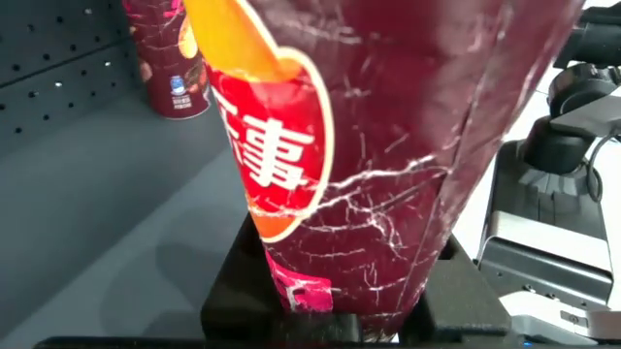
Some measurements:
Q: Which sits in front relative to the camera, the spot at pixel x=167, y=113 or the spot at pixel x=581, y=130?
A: spot at pixel x=167, y=113
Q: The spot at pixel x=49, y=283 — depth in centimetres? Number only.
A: 20.8
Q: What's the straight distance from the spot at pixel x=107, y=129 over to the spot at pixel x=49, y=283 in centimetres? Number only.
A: 16.5
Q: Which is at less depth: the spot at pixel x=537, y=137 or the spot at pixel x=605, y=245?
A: spot at pixel x=605, y=245
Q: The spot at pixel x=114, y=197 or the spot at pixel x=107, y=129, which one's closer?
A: spot at pixel x=114, y=197
